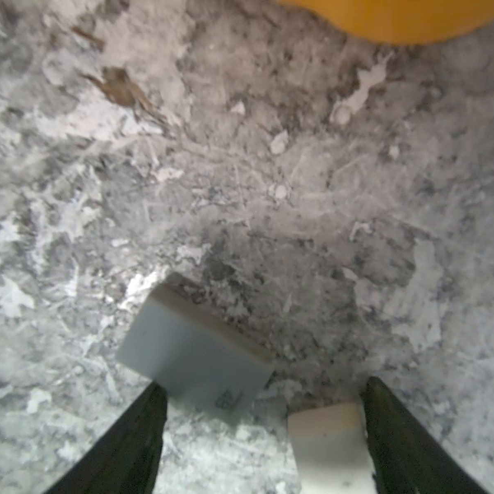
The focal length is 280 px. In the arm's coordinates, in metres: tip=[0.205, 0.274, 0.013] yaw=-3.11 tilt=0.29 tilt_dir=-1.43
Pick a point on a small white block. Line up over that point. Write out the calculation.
Small white block: at (329, 444)
Going straight down, the gripper lands at: (267, 391)
Gap right in the picture: about 0.021 m
Gap up in the picture: about -0.011 m
Picture right, in the arm's axes = (cos(yaw), sin(yaw)) = (cos(-3.11), sin(-3.11)) = (-1.000, -0.032)
Picture up, in the arm's axes = (-sin(yaw), cos(yaw)) = (0.032, -1.000)
Move = gap right * picture right + gap up * picture up = 0.021 * (-1.000, -0.032) + (-0.011) * (0.032, -1.000) = (-0.021, 0.010) m
Target = tip + move = (0.205, 0.274) + (-0.021, 0.010) = (0.184, 0.284) m
Distance to move = sqrt((-0.021)^2 + 0.010^2) = 0.023 m
Already lined up (within 0.02 m)? 0.023 >= 0.02, so no
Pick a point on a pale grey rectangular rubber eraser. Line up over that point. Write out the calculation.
Pale grey rectangular rubber eraser: at (192, 355)
Going straight down, the gripper lands at: (267, 391)
Gap right in the picture: about -0.022 m
Gap up in the picture: about 0.020 m
Picture right, in the arm's axes = (cos(yaw), sin(yaw)) = (cos(-3.11), sin(-3.11)) = (-1.000, -0.032)
Picture up, in the arm's axes = (-sin(yaw), cos(yaw)) = (0.032, -1.000)
Move = gap right * picture right + gap up * picture up = -0.022 * (-1.000, -0.032) + 0.020 * (0.032, -1.000) = (0.023, -0.019) m
Target = tip + move = (0.205, 0.274) + (0.023, -0.019) = (0.228, 0.255) m
Distance to move = sqrt(0.023^2 + (-0.019)^2) = 0.030 m
Already lined up (within 0.02 m)? 0.030 >= 0.02, so no
